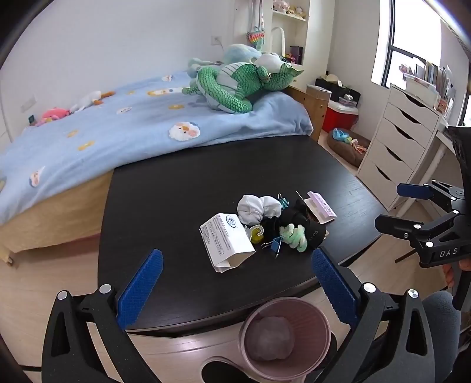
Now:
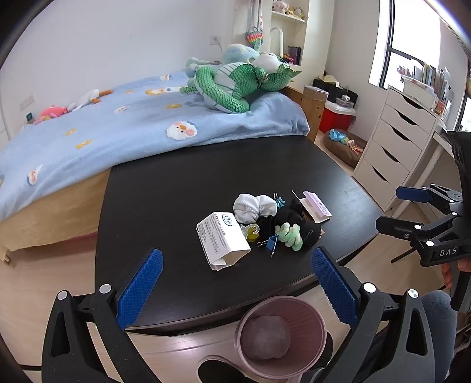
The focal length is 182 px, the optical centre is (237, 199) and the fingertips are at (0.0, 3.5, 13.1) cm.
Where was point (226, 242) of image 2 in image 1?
[230, 244]
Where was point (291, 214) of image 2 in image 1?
[295, 215]
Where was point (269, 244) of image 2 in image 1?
[273, 246]
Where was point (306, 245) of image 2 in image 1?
[311, 246]
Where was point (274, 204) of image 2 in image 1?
[278, 205]
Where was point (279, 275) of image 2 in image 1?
[284, 276]
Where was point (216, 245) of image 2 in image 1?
[220, 246]
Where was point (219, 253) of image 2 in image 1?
[223, 255]
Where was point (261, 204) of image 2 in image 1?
[266, 205]
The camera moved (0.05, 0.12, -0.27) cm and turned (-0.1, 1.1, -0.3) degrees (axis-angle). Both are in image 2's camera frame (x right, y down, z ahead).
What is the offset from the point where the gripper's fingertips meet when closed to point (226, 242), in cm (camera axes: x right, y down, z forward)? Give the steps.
Same point in image 1: (230, 244)
Lens distortion: small
Without the rotation = (230, 244) rotated by (0.1, -1.1, 0.3) degrees = (226, 244)
Parallax in y = 244 - 242 = 2 px, too small to triangulate
Depth by eye ≈ 21.5 cm
Right of the camera = (x - centre x) · depth / focal length = (226 - 237) · 21.5 / 182 = -1.3 cm
Down from the camera = (y - centre y) · depth / focal length = (242 - 199) · 21.5 / 182 = 5.1 cm
Offset = (right, down, depth) - fingertips = (-1.3, 5.1, 21.5) - (0.0, 3.5, 13.1) = (-1.3, 1.6, 8.4) cm
Is that point where the fingertips would close? no
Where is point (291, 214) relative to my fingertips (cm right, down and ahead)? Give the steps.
Same point in image 1: (295, 215)
Lens distortion: small
Without the rotation = (295, 215) rotated by (0.1, -1.1, 0.3) degrees = (291, 215)
Parallax in y = 215 - 214 = 1 px, too small to triangulate
Depth by eye ≈ 27.6 cm
Right of the camera ≈ 8.4 cm
Down from the camera ≈ 2.3 cm
Offset = (right, down, depth) - fingertips = (8.4, 2.3, 27.6) - (0.0, 3.5, 13.1) = (8.4, -1.2, 14.5) cm
Is that point where the fingertips would close? no
